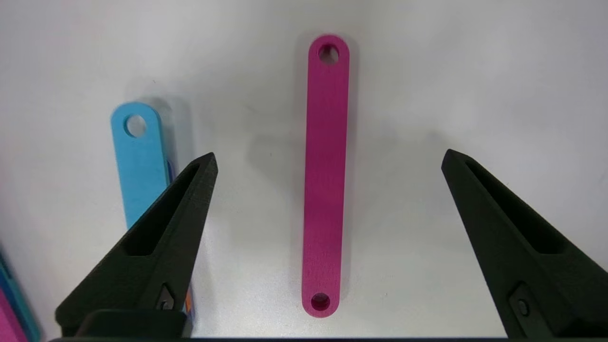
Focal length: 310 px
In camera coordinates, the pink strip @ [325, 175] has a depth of 13.7 centimetres.
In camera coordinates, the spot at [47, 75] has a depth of 13.9 centimetres.
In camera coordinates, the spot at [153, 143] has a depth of 13.3 centimetres.
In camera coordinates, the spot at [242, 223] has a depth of 14.7 centimetres.
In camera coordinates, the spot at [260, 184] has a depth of 14.5 centimetres.
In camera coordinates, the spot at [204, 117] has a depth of 14.2 centimetres.
